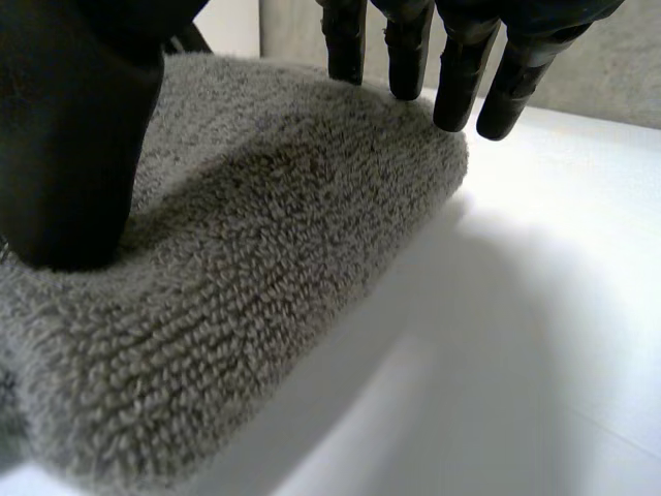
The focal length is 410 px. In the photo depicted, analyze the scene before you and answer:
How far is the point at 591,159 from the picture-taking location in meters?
0.40

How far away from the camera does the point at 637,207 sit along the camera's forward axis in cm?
31.0

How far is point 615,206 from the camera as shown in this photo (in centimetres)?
31.2

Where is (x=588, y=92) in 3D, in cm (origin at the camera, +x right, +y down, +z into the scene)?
(34.5, -20.1, 53.2)

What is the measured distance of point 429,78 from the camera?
672 mm

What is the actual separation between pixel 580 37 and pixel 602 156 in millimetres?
214

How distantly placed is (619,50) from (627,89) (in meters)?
0.05

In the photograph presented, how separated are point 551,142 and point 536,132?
0.114 feet

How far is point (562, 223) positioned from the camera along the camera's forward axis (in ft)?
0.94

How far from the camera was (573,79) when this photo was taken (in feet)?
1.76

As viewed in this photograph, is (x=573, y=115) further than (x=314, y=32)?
No

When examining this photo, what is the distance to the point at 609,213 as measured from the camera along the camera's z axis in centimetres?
30.1

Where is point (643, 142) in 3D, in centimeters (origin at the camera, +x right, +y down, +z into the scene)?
(35.7, -11.5, 45.3)

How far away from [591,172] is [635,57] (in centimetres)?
23.8

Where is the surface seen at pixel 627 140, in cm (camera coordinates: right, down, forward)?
(34.0, -11.8, 45.6)

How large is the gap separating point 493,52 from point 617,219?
40.3cm

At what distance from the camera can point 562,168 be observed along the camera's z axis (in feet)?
1.24

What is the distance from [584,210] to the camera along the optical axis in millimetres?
305

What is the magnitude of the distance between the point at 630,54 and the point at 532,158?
0.793 feet
